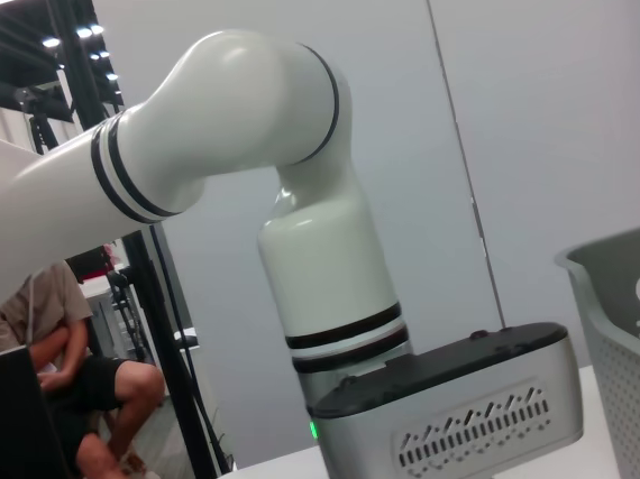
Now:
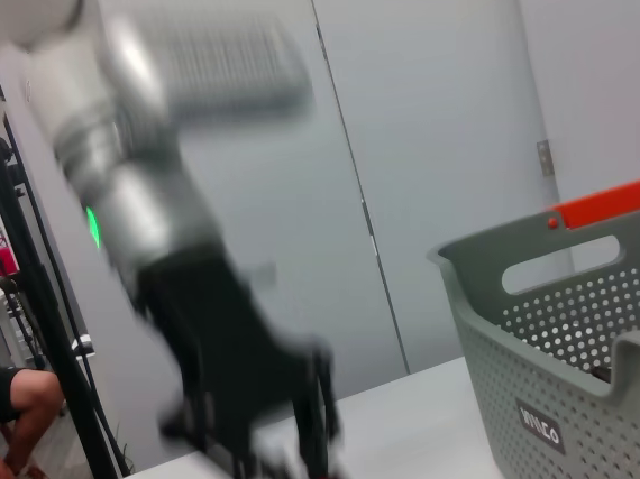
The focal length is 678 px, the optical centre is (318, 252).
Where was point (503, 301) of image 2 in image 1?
[637, 310]
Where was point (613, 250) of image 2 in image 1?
out of view
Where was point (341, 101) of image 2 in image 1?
[453, 97]
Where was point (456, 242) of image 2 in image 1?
[587, 246]
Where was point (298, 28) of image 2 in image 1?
[410, 23]
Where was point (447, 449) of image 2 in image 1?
[567, 467]
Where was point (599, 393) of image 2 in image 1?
out of view
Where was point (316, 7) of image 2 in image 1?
[429, 1]
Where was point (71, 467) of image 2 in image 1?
[167, 456]
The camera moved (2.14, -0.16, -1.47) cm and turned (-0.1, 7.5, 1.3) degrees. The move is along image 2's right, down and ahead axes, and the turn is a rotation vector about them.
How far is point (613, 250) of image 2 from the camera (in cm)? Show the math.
Match in image 1: out of view, so can't triangulate
Depth by eye ≈ 81.0 cm
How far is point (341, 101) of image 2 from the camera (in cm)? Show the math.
Match in image 1: (453, 97)
Lens distortion: small
Without the rotation = (453, 97) rotated by (0.1, -7.5, -1.3) degrees = (359, 96)
Parallax in x = 359 - 341 = 18 px
Pixels from centre = 359 - 318 = 41 px
Depth = (focal length × move right - pixels from centre × move ahead) / parallax = (678 × 2.14 - 41 × (-1.47)) / 18 = (1450.92 - (-60.27)) / 18 = 1511.19 / 18 = 84.0 cm
